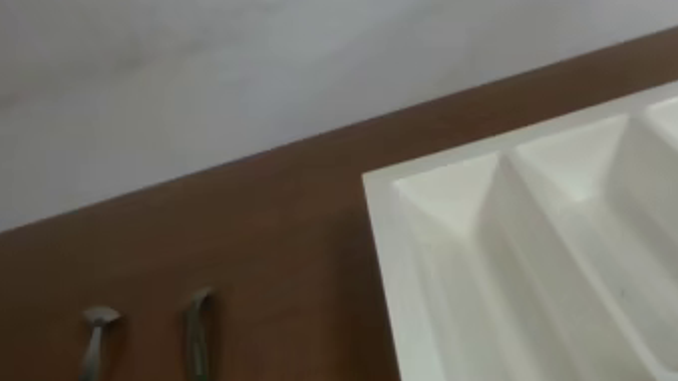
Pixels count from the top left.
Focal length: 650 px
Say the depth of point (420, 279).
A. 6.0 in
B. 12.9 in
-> B. 12.9 in
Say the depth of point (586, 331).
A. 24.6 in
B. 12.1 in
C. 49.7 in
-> B. 12.1 in
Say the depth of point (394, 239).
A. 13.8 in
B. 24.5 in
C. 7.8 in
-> A. 13.8 in
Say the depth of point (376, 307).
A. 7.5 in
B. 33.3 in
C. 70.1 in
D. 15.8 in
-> D. 15.8 in
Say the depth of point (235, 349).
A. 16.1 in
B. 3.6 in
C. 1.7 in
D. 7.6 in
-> A. 16.1 in
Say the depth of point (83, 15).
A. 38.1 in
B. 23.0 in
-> B. 23.0 in
